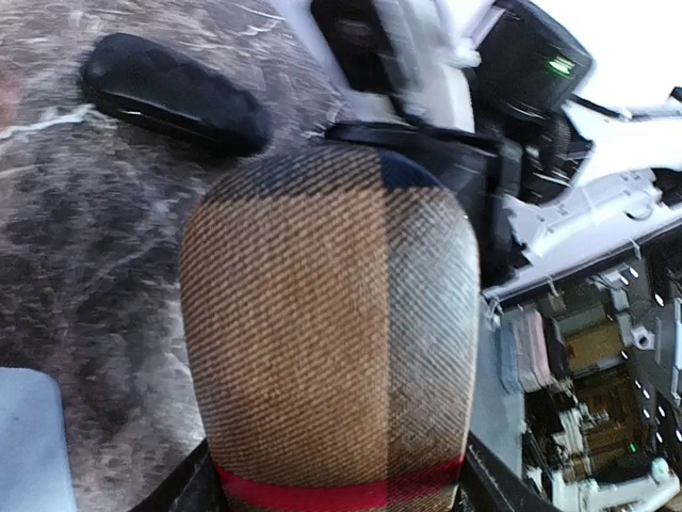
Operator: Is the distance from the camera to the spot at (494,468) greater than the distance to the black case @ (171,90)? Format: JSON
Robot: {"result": false}
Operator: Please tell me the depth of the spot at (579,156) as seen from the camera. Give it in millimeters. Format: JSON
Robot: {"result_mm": 222}
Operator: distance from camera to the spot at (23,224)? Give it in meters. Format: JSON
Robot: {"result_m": 0.138}
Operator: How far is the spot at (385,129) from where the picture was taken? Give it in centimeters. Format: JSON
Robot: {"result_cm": 16.5}
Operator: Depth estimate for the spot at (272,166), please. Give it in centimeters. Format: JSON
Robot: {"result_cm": 6.6}
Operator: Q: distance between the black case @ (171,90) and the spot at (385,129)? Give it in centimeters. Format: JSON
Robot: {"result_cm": 14.6}
